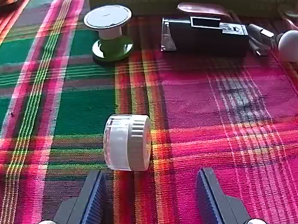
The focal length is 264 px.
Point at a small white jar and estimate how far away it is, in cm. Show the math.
Location: (127, 142)
Edge pixels: (127, 114), (127, 171)
Span in pixels = 171 - 114 = 57 px
Real span ≈ 2.6 cm
Distance from the camera = focal length * real span / span in pixels = 264 * 2.6 / 57 = 12.0 cm
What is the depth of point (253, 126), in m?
0.150
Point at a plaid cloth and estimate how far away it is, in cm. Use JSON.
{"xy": [49, 92], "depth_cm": 17.1}
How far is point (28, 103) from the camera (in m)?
0.165
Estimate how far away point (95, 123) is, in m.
0.153
